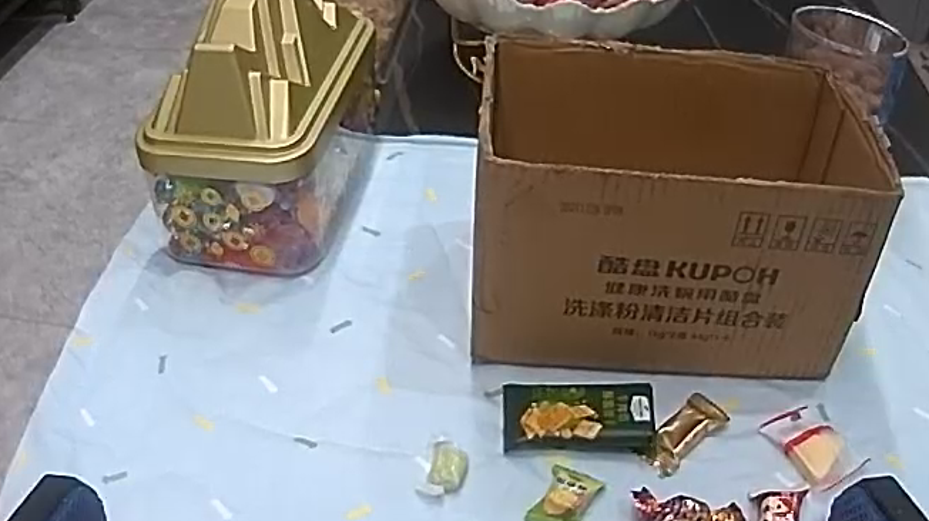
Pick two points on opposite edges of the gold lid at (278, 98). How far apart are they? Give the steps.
Real size: about 10.4 cm
Opposite edges: (190, 52), (330, 126)
Size in the image = sqrt((330 - 190)^2 + (126 - 52)^2) = 158 px
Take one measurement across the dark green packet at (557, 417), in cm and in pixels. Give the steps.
Real size: about 8.7 cm
Opposite edges: (503, 417), (654, 417)
Size in the image = 654 - 503 = 151 px
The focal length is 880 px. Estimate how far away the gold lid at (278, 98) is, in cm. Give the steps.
Distance from the camera = focal length * real size / size in the image = 880 * 10.4 / 158 = 57.9 cm
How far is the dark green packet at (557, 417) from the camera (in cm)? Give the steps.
Distance from the camera = focal length * real size / size in the image = 880 * 8.7 / 151 = 50.7 cm
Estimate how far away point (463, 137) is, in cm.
74.0
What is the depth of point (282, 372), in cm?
52.7
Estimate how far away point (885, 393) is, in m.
0.520
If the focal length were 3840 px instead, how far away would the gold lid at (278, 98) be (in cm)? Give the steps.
Distance from the camera = focal length * real size / size in the image = 3840 * 10.4 / 158 = 252.8 cm
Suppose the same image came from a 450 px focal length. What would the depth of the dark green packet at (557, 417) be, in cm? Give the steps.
Distance from the camera = focal length * real size / size in the image = 450 * 8.7 / 151 = 25.9 cm
